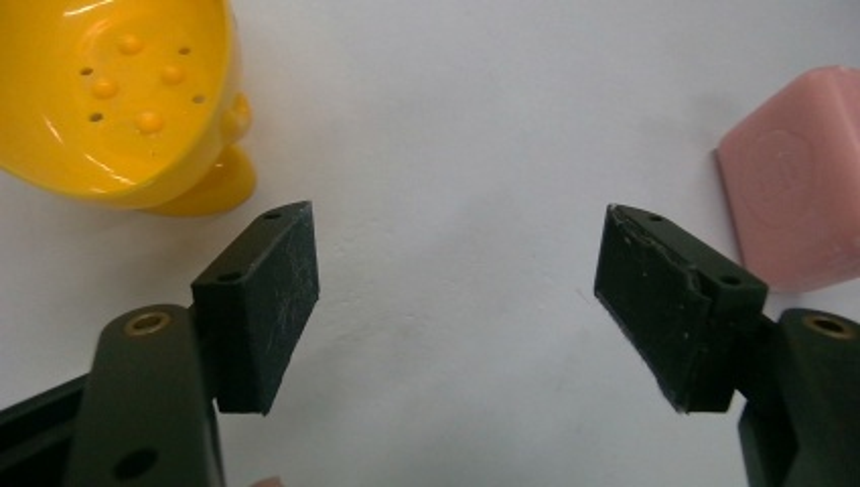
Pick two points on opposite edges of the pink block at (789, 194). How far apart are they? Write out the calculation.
Real span ≈ 8.1 cm
Opposite edges: (789, 86), (789, 291)
Span in pixels = 291 − 86 = 205 px
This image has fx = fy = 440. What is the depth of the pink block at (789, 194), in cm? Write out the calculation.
Depth = focal length × real span / span in pixels = 440 × 8.1 / 205 = 17.4 cm
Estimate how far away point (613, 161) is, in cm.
19.9
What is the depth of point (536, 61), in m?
0.22
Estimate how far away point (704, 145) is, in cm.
21.2
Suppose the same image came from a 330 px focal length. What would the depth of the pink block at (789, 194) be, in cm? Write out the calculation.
Depth = focal length × real span / span in pixels = 330 × 8.1 / 205 = 13.0 cm
